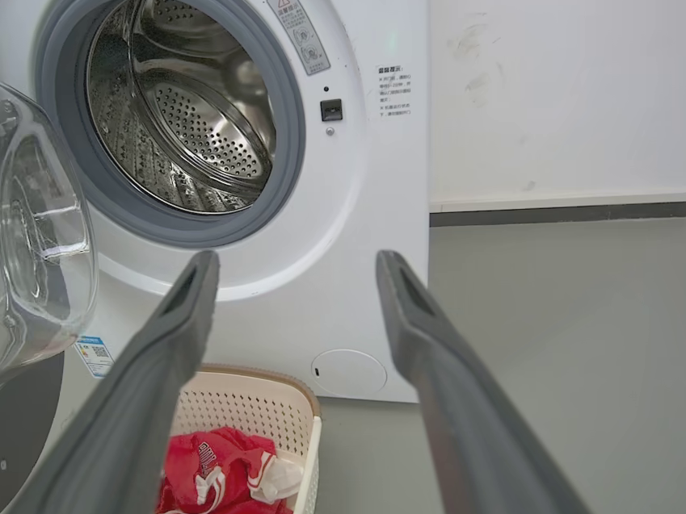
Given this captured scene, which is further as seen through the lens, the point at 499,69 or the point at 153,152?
the point at 499,69

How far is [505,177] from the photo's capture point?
1027mm

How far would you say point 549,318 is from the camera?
80.7 cm

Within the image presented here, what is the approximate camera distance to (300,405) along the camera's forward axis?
1.782 ft

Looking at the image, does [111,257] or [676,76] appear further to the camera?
[676,76]

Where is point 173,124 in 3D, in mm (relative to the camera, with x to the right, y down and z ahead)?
(-365, -286, 809)

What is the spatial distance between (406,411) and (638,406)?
13.30 inches

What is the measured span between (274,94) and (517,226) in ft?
2.803

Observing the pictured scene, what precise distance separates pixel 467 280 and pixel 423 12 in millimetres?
666

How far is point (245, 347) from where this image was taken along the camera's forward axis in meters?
0.606

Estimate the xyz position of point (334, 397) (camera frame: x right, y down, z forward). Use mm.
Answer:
(-17, 238, 690)

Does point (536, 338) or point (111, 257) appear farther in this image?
point (536, 338)

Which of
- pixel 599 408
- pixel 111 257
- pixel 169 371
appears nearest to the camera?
pixel 169 371

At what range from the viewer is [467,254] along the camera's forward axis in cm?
100.6

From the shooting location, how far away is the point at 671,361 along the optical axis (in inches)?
27.66

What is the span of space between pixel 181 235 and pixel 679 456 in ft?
2.388

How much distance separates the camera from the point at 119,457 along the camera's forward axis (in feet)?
0.190

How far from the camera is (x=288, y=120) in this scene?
16.63 inches

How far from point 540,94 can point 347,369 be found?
0.746 metres

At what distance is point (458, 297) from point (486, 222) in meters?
0.304

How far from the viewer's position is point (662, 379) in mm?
677

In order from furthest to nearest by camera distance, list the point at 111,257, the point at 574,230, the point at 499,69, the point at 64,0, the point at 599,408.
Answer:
the point at 574,230, the point at 499,69, the point at 599,408, the point at 111,257, the point at 64,0

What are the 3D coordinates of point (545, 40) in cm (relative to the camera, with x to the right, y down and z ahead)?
(41.8, -45.1, 86.1)
